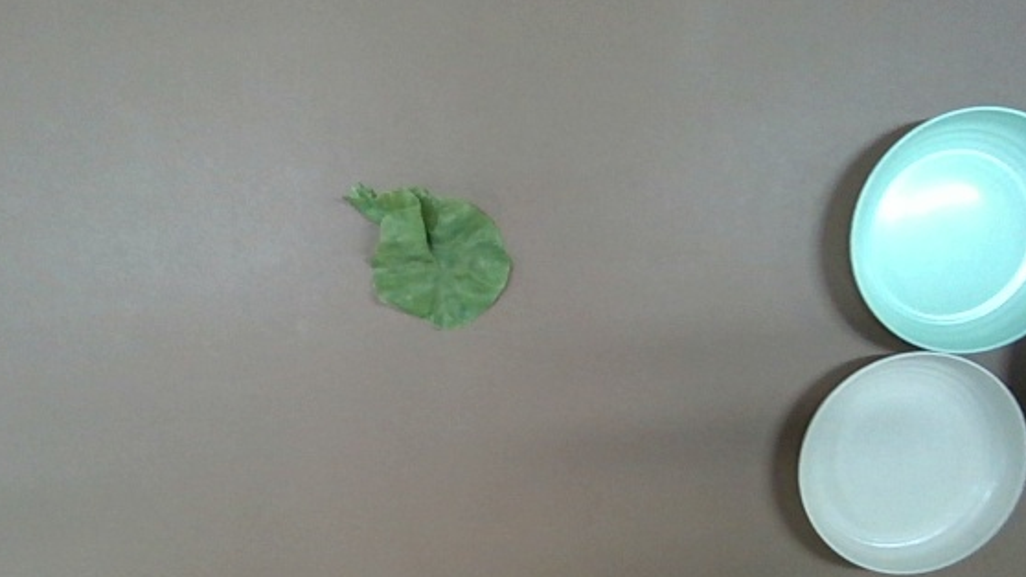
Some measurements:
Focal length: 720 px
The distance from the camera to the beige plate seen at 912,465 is 62.5cm.
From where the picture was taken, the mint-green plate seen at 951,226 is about 59.6cm away.
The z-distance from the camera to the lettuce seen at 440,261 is 59.6cm.
